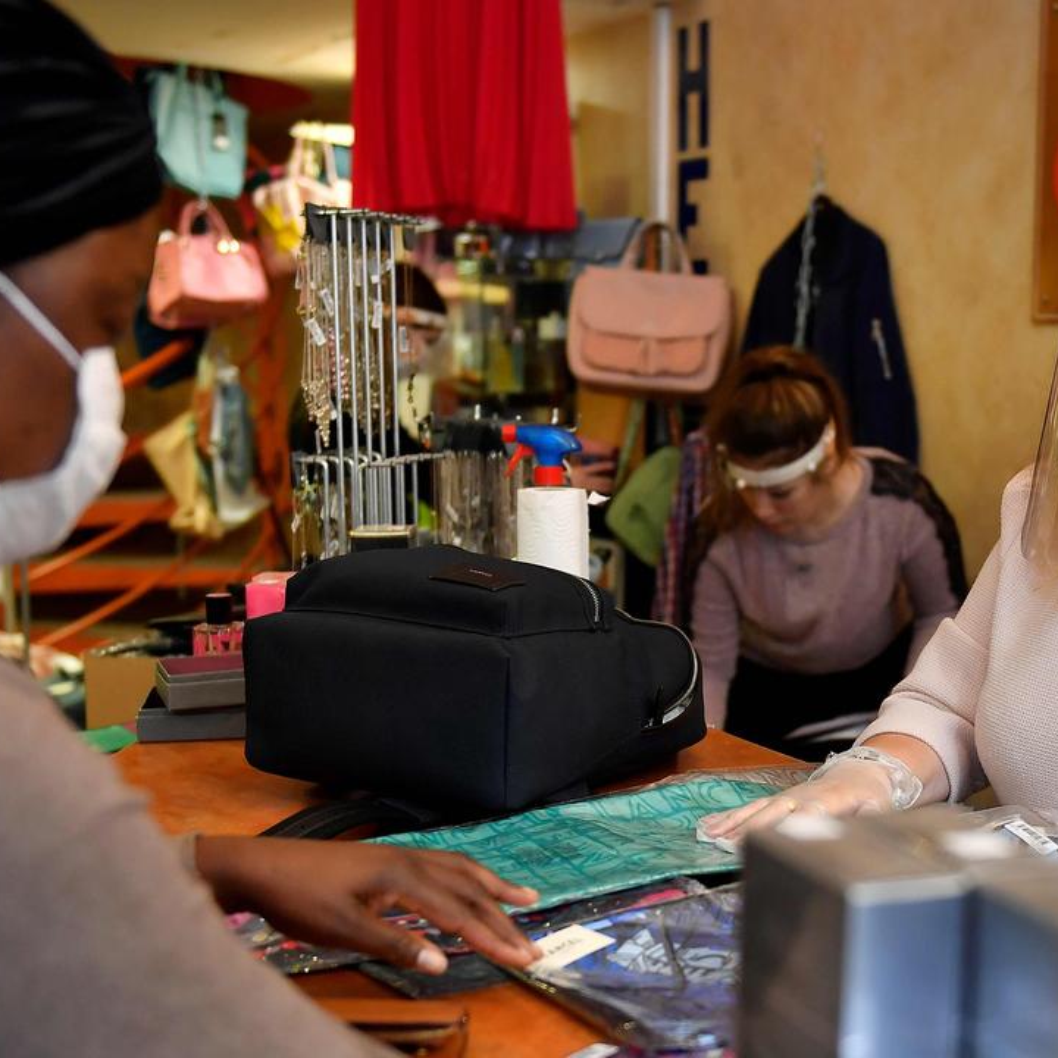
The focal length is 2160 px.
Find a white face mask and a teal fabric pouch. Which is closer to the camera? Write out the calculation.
White face mask: at (59, 487), depth: about 94.8 cm
Teal fabric pouch: at (610, 836), depth: about 130.1 cm
Compare the depths: 94.8 < 130.1
Closer to the camera: white face mask
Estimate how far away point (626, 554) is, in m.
3.115
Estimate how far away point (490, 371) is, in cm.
331.2
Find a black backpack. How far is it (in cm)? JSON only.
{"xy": [463, 682], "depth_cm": 132.4}
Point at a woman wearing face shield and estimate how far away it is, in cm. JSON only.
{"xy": [811, 562], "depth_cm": 251.1}
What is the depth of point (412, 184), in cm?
287.4
